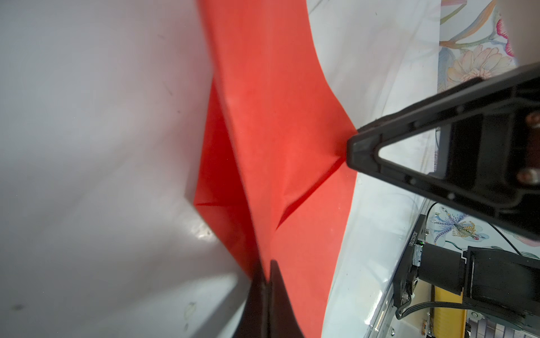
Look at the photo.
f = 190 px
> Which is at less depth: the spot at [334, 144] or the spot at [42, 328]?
spot at [42, 328]
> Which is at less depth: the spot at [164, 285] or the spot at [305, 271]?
spot at [164, 285]
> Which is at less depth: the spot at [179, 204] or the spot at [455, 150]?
spot at [179, 204]
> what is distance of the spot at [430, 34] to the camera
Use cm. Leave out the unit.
35.2
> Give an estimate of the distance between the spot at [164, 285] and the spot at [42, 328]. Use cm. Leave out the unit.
2.8
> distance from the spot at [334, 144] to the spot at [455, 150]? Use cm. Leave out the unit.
6.2
